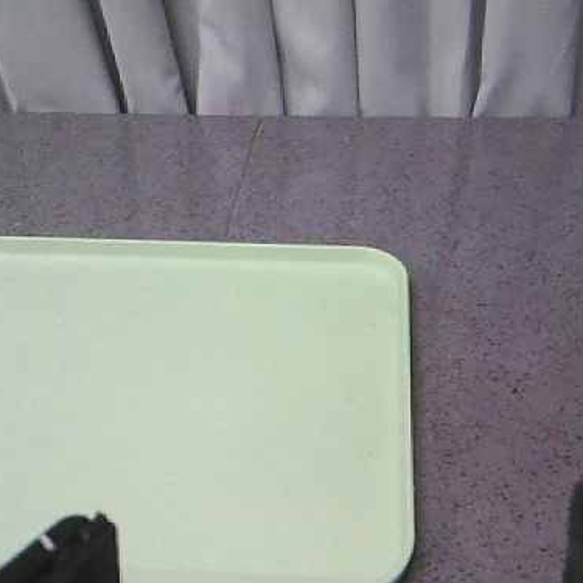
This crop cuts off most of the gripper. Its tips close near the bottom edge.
**Question:** What is the current distance between the fingertips and the green tray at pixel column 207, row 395? Roughly is fine.
**Answer:** 31 cm

